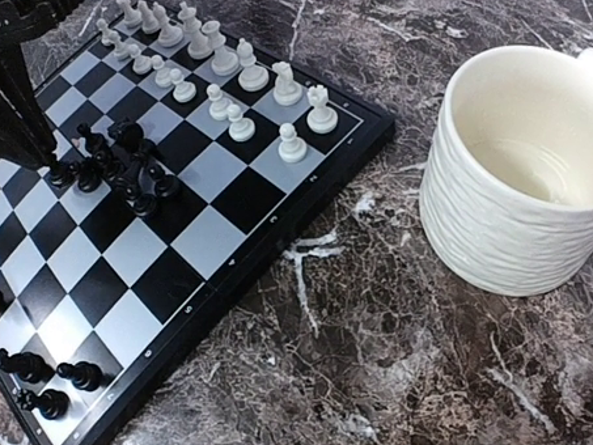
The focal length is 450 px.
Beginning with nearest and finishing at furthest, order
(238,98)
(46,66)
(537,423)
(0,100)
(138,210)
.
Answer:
(537,423) → (0,100) → (138,210) → (238,98) → (46,66)

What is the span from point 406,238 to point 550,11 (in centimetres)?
24.9

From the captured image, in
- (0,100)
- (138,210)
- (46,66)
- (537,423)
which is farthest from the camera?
(46,66)

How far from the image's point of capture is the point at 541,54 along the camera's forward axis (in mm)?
176

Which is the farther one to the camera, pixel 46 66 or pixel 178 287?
pixel 46 66

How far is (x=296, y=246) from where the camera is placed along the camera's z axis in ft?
0.811

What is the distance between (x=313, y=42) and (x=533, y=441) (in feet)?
0.981

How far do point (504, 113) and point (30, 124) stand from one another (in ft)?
0.846

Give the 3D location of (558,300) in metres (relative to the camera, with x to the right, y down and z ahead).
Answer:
(0.138, 0.040, 0.206)

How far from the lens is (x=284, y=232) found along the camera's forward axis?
236 mm

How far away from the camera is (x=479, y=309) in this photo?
0.213 meters

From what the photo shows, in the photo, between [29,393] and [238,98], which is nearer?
[29,393]

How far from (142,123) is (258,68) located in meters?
0.087

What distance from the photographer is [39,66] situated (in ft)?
1.277

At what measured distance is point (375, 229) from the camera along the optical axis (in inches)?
9.59

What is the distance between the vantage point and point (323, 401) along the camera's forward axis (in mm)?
207

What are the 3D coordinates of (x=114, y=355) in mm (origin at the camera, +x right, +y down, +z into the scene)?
(-98, 69, 220)

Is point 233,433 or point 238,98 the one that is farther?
point 238,98

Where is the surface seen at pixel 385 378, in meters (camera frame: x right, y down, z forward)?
(0.043, 0.076, 0.207)

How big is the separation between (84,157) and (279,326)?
18.1 cm

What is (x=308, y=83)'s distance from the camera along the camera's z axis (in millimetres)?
279

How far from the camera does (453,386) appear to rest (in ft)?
0.651

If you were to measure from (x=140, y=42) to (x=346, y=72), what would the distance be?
6.79 inches
